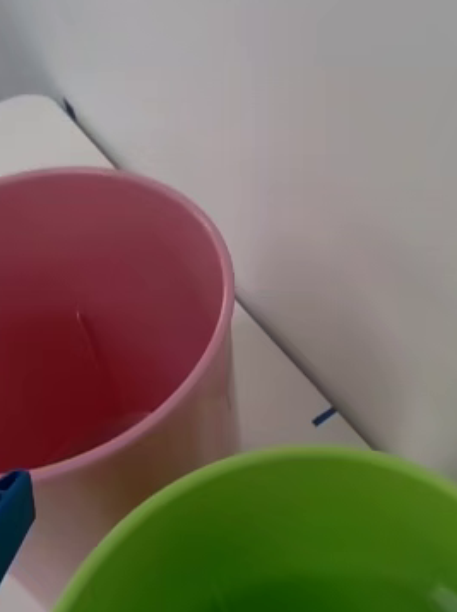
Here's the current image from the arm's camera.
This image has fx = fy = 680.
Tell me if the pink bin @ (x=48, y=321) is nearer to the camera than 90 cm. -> yes
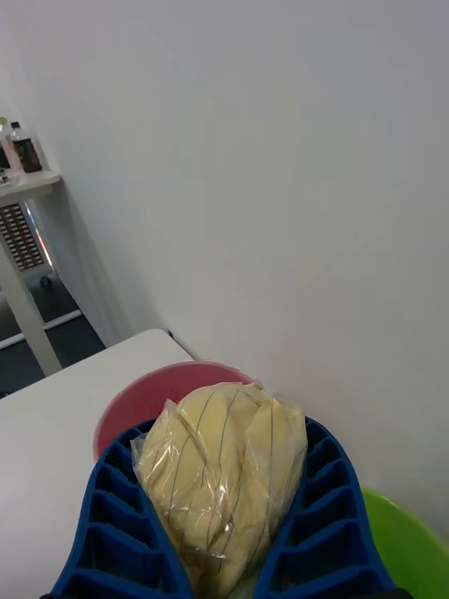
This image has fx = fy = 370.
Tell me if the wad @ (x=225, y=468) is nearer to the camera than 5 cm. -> no
